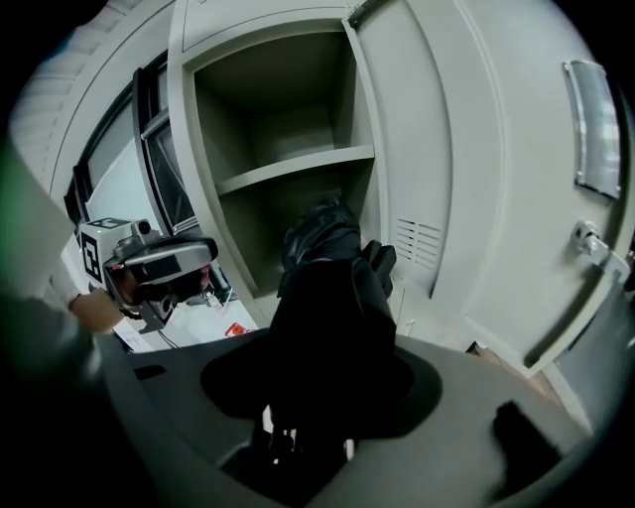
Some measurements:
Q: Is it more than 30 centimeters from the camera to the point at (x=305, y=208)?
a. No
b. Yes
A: b
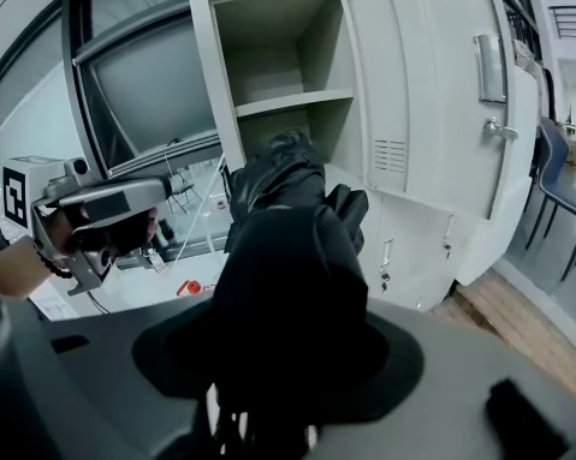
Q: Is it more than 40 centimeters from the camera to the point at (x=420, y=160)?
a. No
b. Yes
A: a
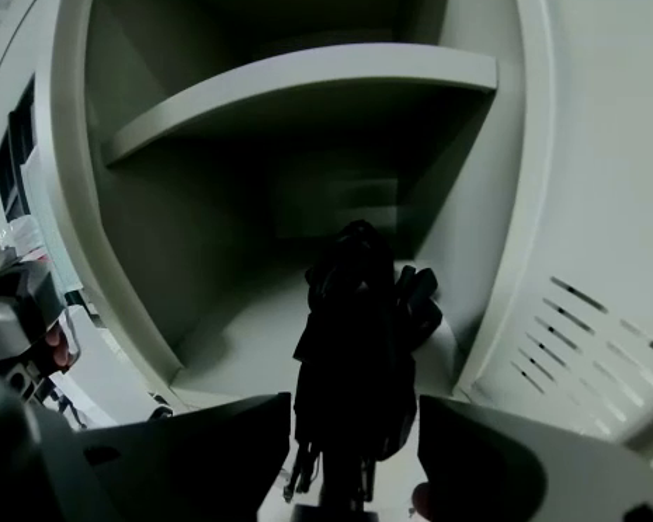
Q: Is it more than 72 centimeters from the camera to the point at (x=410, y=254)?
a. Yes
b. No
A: b
